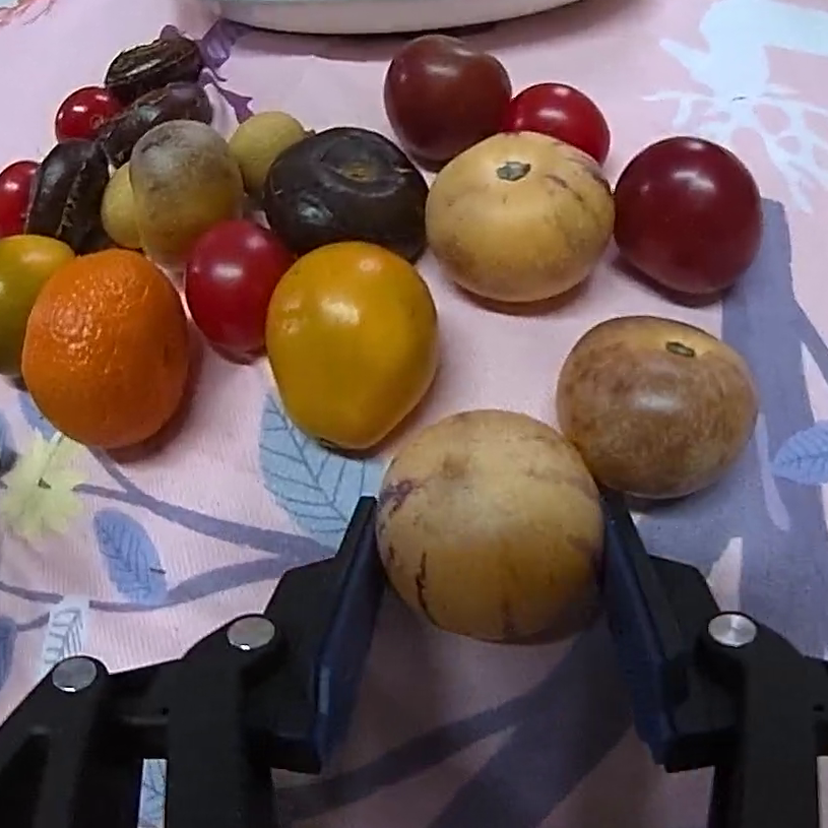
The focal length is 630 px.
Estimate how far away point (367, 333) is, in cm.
11.7
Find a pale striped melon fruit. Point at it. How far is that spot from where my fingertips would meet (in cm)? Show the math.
Where the fingertips would meet: pixel (500, 528), depth ≈ 12.9 cm
Pale striped melon fruit: pixel (491, 523), depth ≈ 9.6 cm
Ahead = object depth - fingertip depth = 9.6 - 12.9 = -3.3 cm
Right of the fingertips ≈ -0.2 cm
Down from the fingertips ≈ -1.0 cm
Distance = √(ahead² + right² + down²) = √((-3.3)² + (-0.2)² + (-1.0)²) = 3.5 cm
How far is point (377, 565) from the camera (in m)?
0.104
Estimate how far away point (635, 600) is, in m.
0.086
